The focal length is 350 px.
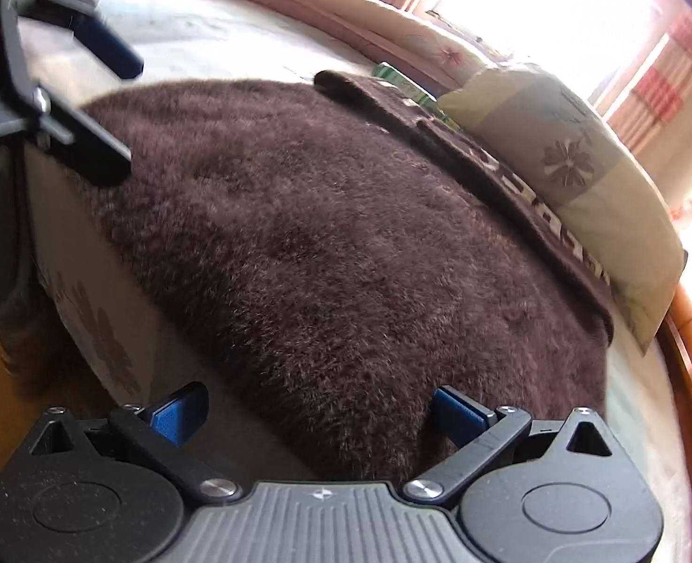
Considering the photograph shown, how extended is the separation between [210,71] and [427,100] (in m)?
0.45

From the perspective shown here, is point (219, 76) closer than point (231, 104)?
No

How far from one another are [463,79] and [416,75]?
13.7 centimetres

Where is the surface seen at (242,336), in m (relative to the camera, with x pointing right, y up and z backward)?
(-0.038, -0.020, -0.124)

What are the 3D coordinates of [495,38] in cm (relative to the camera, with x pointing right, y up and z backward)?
(113.6, 181.1, -196.2)

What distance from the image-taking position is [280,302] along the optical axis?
140 mm

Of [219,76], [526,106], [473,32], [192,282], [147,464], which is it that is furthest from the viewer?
[473,32]

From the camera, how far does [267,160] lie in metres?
0.20

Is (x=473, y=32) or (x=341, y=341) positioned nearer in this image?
(x=341, y=341)

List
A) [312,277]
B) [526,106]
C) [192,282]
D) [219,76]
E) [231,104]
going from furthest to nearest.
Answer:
[526,106] > [219,76] > [231,104] > [312,277] > [192,282]

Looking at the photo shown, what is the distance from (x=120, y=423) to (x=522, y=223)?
383 millimetres

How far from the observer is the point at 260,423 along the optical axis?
0.12m

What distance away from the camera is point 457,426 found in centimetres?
11.4

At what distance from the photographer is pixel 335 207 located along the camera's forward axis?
0.667 ft

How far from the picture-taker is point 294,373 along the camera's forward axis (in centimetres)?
12.2

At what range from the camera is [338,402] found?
0.12m

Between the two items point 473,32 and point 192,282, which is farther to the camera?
point 473,32

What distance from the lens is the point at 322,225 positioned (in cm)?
18.5

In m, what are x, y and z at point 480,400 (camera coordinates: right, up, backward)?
(0.067, -0.057, -0.156)

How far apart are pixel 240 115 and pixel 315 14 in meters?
1.00

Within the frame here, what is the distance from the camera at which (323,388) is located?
12.4 centimetres

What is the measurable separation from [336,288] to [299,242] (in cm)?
3.0

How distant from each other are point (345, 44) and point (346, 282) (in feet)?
3.33
